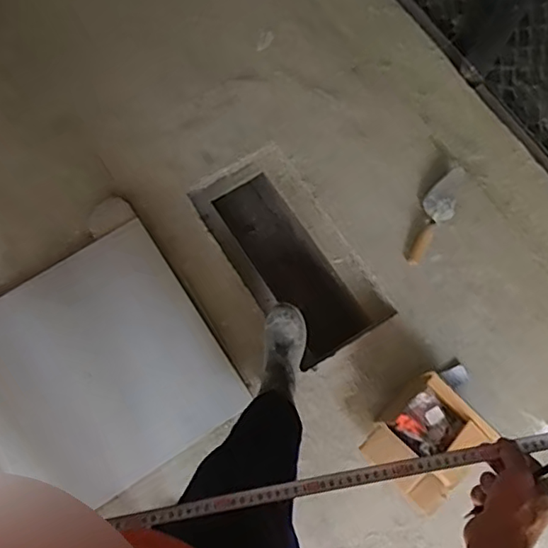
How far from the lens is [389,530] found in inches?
51.08

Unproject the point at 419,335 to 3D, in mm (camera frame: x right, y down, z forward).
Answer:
(388, 165, 1455)

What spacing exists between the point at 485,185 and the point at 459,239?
21.0 centimetres

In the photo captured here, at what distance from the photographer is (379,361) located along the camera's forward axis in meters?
1.434

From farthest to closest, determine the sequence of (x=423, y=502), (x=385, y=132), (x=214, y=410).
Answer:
(x=385, y=132) > (x=214, y=410) > (x=423, y=502)

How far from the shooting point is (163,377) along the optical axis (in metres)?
1.447

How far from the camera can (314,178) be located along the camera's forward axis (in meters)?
1.631

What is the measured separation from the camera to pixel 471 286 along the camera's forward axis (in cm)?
149.3

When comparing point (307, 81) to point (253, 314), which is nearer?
point (253, 314)

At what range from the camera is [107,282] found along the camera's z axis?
151.3cm

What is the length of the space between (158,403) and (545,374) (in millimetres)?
1026

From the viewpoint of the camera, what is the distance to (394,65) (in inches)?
68.71

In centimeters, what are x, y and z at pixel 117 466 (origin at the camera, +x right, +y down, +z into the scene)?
(-38.9, 47.8, 135.0)

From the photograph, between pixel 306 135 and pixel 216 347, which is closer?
pixel 216 347

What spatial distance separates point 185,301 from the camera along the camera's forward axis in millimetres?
1507

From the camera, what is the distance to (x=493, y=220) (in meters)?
1.587

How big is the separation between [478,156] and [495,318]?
1.709 ft

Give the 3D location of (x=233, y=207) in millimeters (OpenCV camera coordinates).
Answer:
(-141, -234, 1922)

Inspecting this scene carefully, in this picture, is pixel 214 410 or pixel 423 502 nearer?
pixel 423 502

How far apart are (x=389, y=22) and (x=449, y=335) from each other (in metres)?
1.069

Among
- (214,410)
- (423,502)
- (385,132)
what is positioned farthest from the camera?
(385,132)

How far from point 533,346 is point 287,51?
3.761 feet

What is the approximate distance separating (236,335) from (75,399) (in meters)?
0.451
